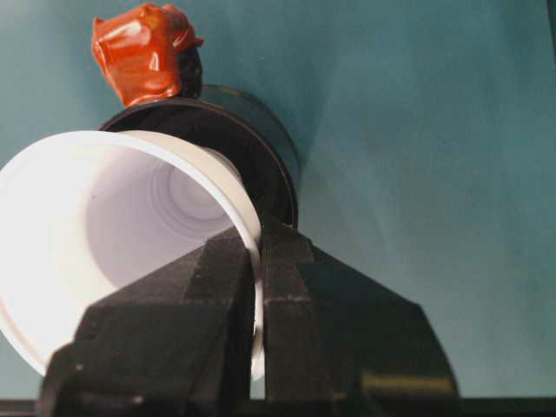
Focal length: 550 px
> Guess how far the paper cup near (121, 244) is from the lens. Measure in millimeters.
The depth is 158 mm.
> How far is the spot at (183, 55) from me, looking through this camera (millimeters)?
It's about 174 mm away.
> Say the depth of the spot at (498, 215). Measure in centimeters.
23.2 cm, roughly.
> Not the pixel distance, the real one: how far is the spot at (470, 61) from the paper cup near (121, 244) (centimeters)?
About 15.0 cm, straight-line.
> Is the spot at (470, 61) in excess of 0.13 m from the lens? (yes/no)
Yes
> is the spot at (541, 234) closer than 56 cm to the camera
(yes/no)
Yes
